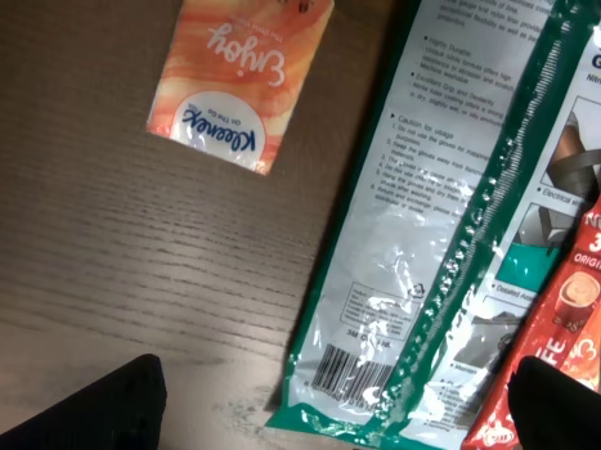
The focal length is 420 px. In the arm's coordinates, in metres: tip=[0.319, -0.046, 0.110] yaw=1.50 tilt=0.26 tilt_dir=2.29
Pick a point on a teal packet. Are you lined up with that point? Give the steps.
Teal packet: at (421, 296)
Spot straight below the gripper: (287, 234)
Gap right in the picture ≈ 0.062 m
Gap up in the picture ≈ -0.025 m
Picture right, in the arm's axes = (cos(yaw), sin(yaw)) = (cos(1.50), sin(1.50)) = (0.071, 0.997)
Picture up, in the arm's axes = (-sin(yaw), cos(yaw)) = (-0.997, 0.071)
Move = gap right × picture right + gap up × picture up = 0.062 × (0.071, 0.997) + (-0.025) × (-0.997, 0.071) = (0.029, 0.060) m
New position = tip + move = (0.319, -0.046) + (0.029, 0.060) = (0.348, 0.014) m
Length of the move = √(0.029² + 0.060²) = 0.067 m
Lined up (within 0.02 m)? 0.067 ≥ 0.02, so no
